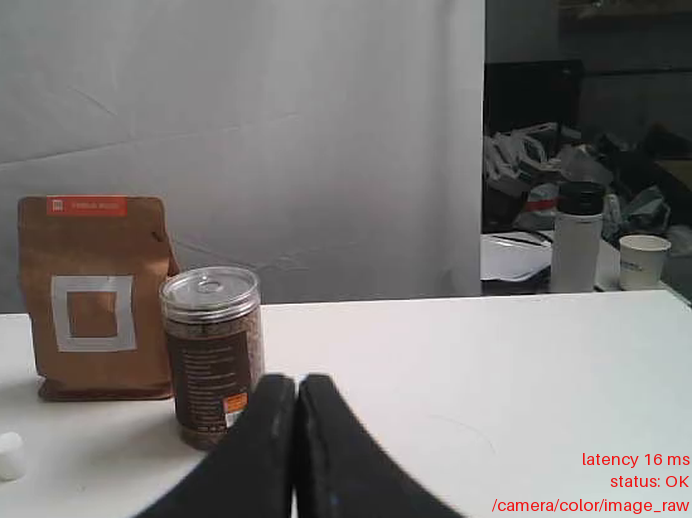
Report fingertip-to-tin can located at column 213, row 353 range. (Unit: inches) 13.2 inches
